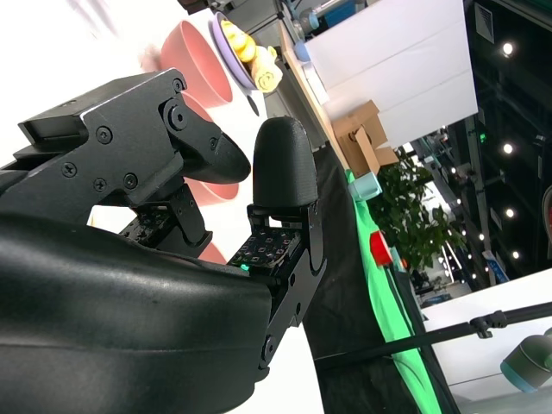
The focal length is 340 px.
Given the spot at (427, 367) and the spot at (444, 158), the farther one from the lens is the spot at (444, 158).
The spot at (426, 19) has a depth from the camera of 2.0 metres.
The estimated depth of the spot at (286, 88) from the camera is 1.9 metres.
